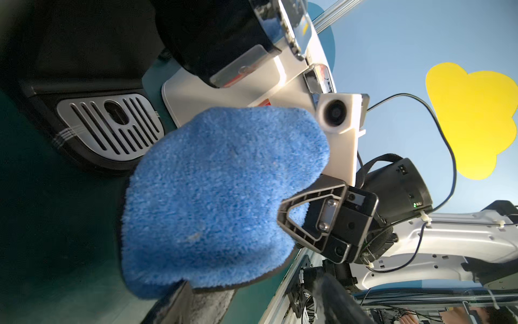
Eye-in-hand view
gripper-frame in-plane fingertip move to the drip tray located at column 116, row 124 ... 152 millimeters left, 37 millimeters up
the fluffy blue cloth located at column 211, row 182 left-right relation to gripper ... Left
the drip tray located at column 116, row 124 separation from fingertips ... 205 millimeters
